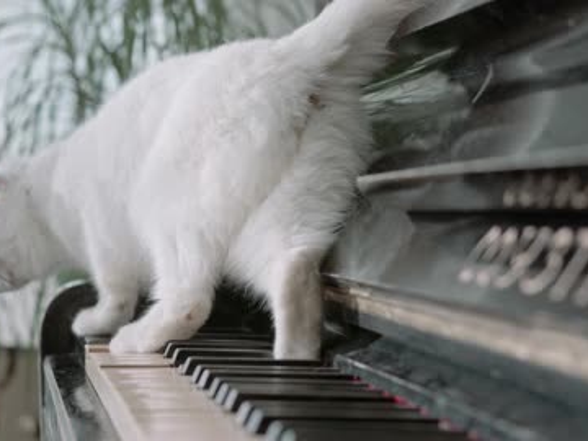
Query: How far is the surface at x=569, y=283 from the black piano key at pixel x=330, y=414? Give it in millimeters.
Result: about 130 millimeters
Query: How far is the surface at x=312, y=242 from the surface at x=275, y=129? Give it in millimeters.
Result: about 80 millimeters
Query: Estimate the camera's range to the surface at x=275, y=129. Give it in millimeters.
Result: about 975 millimeters
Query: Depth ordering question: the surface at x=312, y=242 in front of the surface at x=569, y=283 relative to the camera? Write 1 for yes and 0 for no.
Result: 0
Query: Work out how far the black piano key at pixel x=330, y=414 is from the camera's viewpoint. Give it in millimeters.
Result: about 729 millimeters
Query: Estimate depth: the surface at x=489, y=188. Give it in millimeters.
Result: about 748 millimeters
